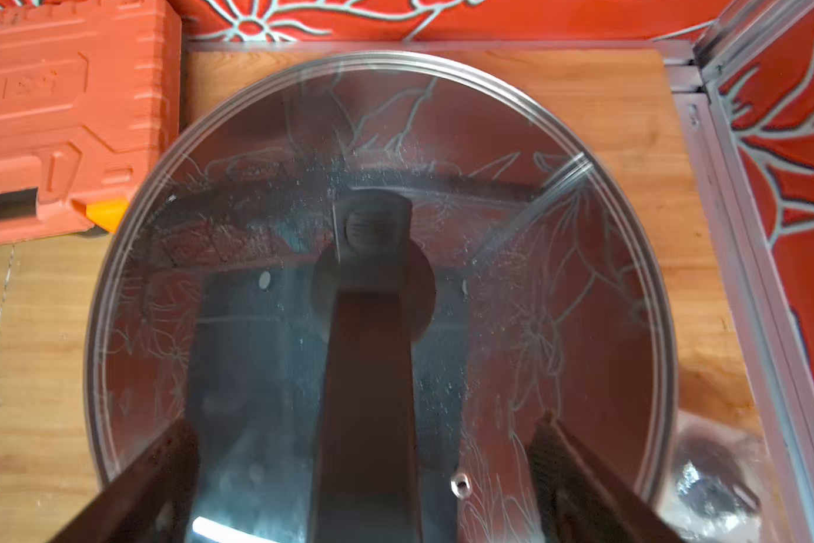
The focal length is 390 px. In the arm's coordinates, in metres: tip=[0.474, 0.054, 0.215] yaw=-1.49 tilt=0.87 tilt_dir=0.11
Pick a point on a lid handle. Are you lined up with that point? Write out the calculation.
Lid handle: at (364, 359)
Where the gripper would land if lowered vertically: (373, 429)
Error right in the picture ≈ -0.003 m
Error up in the picture ≈ 0.020 m
Picture right, in the arm's axes = (cos(yaw), sin(yaw)) = (cos(-1.49), sin(-1.49)) = (0.081, -0.997)
Picture up, in the arm's axes = (-sin(yaw), cos(yaw)) = (0.997, 0.081)
Move = error right * picture right + error up * picture up = -0.003 * (0.081, -0.997) + 0.020 * (0.997, 0.081) = (0.020, 0.005) m
New position = tip + move = (0.474, 0.054) + (0.020, 0.005) = (0.494, 0.059) m
Distance to move = sqrt(0.020^2 + 0.005^2) = 0.021 m
Lined up (within 0.02 m)? 0.021 >= 0.02, so no
